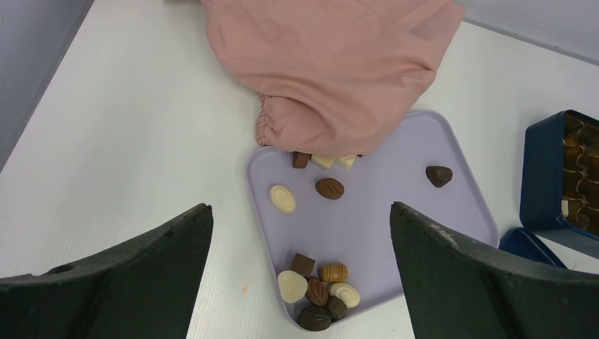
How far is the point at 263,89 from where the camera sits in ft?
1.199

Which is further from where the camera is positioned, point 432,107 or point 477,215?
point 432,107

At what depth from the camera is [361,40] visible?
16.69 inches

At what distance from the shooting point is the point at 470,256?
0.082 meters

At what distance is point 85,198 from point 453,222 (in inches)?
17.84

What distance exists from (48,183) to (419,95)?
46.5 centimetres

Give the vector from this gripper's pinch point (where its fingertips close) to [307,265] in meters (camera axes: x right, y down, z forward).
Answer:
(0.006, 0.087, 0.190)

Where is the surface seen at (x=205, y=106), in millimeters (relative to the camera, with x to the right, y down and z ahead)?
(-128, -83, 393)

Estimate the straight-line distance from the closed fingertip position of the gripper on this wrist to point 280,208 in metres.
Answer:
0.219

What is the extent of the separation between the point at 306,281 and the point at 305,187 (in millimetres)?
112

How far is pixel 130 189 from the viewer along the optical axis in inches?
13.58

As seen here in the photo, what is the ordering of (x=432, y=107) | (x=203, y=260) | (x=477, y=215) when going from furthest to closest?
(x=432, y=107)
(x=477, y=215)
(x=203, y=260)

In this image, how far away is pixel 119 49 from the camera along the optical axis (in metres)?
0.394

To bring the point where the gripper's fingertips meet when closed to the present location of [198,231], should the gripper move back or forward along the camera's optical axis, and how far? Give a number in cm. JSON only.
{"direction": "back", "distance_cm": 2.2}

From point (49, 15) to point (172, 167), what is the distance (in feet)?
0.811

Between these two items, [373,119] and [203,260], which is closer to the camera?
[203,260]

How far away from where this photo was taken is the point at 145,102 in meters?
0.379

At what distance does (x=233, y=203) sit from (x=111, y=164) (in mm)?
146

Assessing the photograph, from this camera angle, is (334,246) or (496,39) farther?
(496,39)

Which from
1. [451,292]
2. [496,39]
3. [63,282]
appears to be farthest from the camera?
[496,39]

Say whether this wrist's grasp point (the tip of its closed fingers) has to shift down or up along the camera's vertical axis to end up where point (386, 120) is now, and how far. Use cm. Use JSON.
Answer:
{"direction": "up", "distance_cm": 8.0}

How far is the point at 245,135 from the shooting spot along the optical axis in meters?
0.393

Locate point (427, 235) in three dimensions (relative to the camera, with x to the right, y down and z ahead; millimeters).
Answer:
(42, 22, 103)

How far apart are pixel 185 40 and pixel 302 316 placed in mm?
382

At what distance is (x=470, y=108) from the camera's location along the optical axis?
0.481 metres

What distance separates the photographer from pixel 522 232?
427mm

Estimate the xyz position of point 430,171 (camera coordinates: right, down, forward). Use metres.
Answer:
(0.174, 0.002, 0.421)
